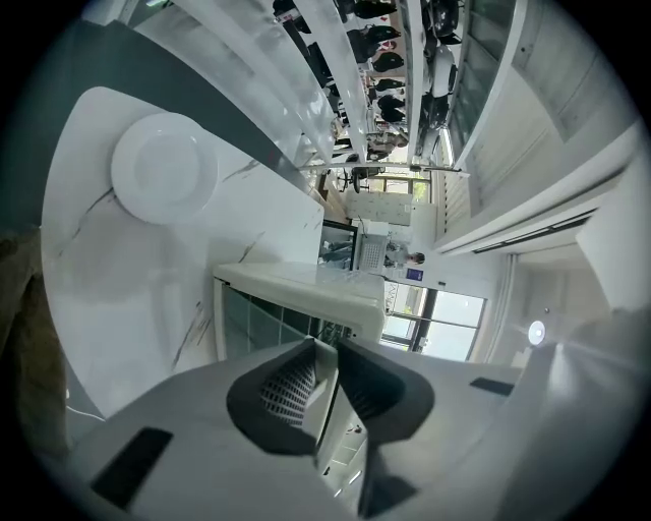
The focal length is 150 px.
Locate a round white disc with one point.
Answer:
(163, 168)

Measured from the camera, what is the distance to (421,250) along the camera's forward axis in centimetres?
415.8

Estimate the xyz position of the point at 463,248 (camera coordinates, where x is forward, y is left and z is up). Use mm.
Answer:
(2729, -3096, 313)

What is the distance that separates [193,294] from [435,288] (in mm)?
5254

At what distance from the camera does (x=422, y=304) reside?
4234 millimetres

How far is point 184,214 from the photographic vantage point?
0.174 metres

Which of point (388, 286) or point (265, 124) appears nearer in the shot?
point (265, 124)

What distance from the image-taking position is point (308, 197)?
50.6cm

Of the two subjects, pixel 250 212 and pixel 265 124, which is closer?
pixel 250 212

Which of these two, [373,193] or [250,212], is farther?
[373,193]

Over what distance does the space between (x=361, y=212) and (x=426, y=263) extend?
250.7cm

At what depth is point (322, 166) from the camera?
157.3 cm

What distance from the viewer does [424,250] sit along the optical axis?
13.549ft

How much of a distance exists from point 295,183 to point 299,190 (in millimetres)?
1508

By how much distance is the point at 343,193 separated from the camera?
14.497 feet

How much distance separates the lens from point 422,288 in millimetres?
4228

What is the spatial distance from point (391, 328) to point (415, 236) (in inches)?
119.06

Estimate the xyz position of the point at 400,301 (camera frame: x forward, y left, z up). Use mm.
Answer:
(4476, -2397, -1225)
